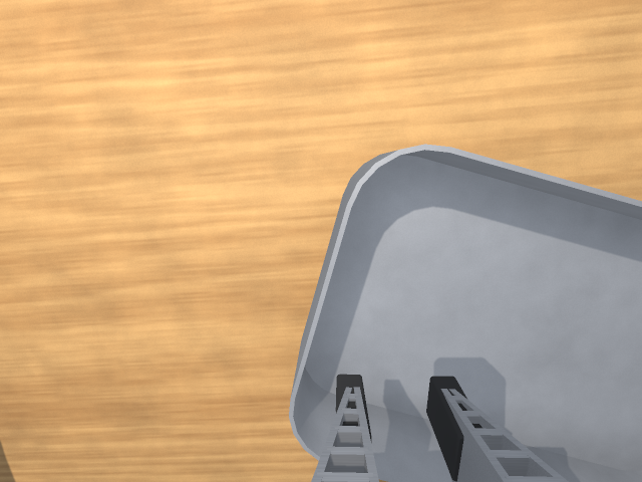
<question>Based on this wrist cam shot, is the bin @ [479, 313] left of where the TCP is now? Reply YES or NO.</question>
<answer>NO.</answer>
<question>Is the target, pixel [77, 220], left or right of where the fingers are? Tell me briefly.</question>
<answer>Left, judging by the image.</answer>
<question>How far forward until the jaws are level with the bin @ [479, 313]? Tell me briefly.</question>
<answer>That'd be 104 mm.</answer>
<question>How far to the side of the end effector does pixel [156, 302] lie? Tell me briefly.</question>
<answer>Maybe 156 mm left.</answer>
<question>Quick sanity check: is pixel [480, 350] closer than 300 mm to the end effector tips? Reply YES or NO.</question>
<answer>YES.</answer>
